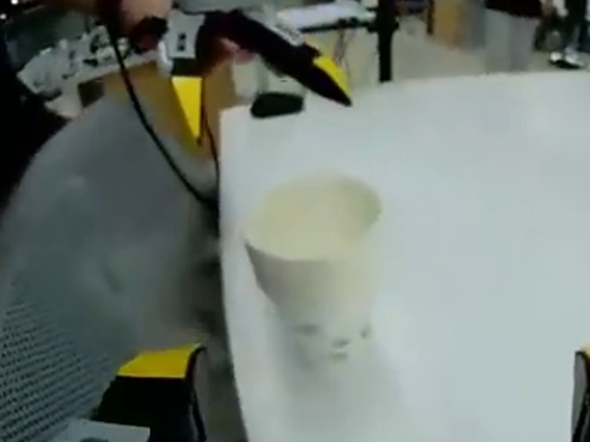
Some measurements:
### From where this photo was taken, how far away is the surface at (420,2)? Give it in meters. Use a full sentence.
Relative to the camera, the surface at (420,2) sits at a depth of 4.777 m.

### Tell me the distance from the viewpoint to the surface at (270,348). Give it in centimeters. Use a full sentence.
The distance between the lens and the surface at (270,348) is 24.4 cm.

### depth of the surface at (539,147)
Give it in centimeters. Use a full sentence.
Relative to the camera, the surface at (539,147) sits at a depth of 41.2 cm.

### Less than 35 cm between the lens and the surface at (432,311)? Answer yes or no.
Yes

